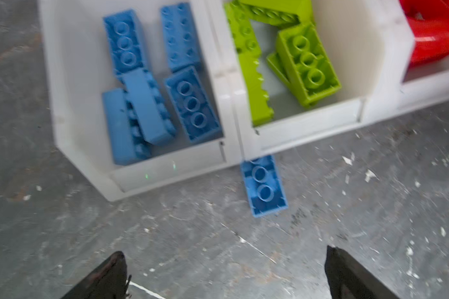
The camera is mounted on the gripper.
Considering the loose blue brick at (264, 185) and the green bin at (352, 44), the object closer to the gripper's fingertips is the loose blue brick.
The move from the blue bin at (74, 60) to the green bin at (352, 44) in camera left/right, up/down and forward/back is 23 centimeters to the right, 2 centimeters up and 1 centimeter forward.
